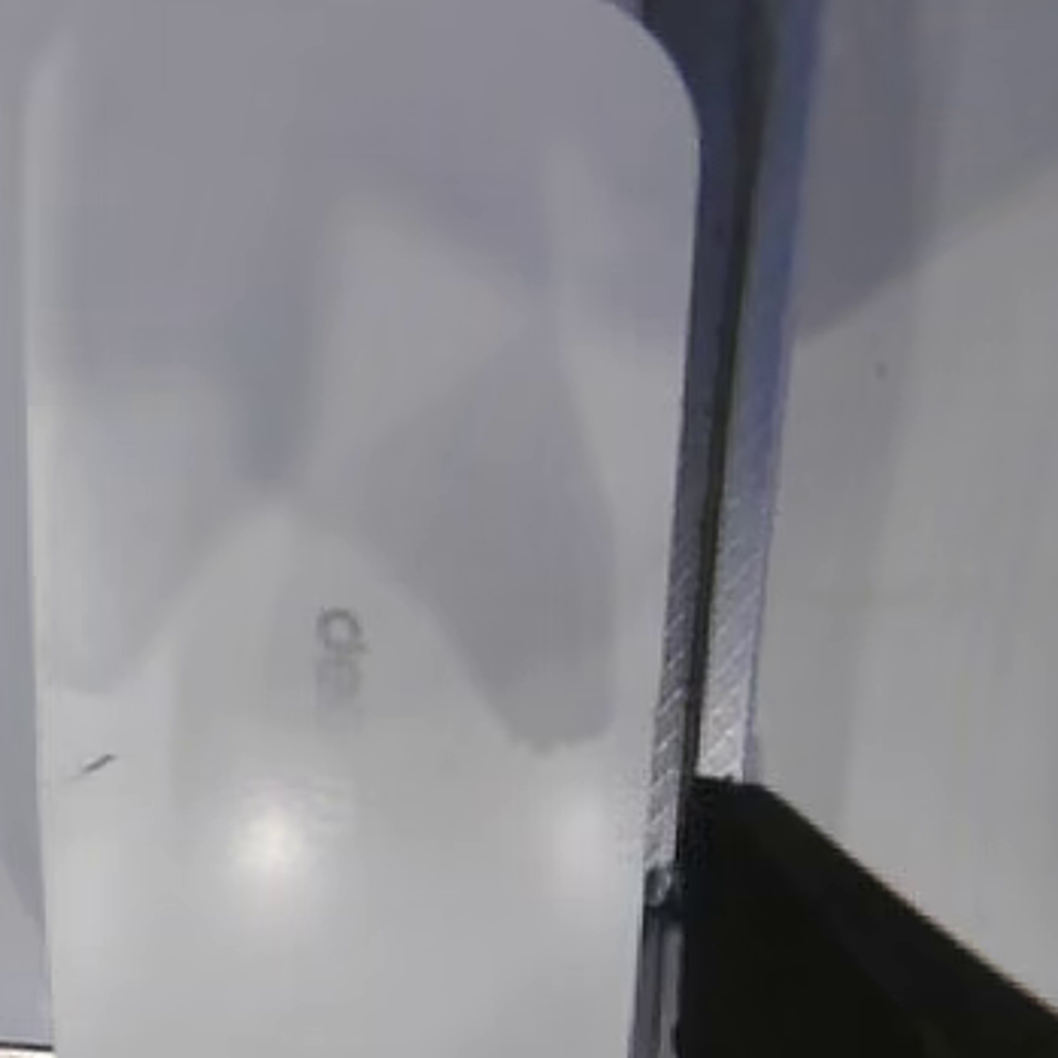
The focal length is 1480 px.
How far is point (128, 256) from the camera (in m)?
0.137
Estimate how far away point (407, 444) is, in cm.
13.8
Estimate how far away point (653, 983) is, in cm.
18.0
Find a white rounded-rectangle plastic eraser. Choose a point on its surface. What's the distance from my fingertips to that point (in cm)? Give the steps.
Where the fingertips would meet: pixel (316, 880), depth ≈ 12.1 cm
White rounded-rectangle plastic eraser: pixel (362, 237), depth ≈ 13.5 cm
Ahead = object depth − fingertip depth = 13.5 − 12.1 = 1.4 cm
Right of the fingertips ≈ 0.4 cm
Down from the fingertips ≈ -5.6 cm
Total distance = √(ahead² + right² + down²) = √(1.4² + 0.4² + (-5.6)²) = 5.8 cm
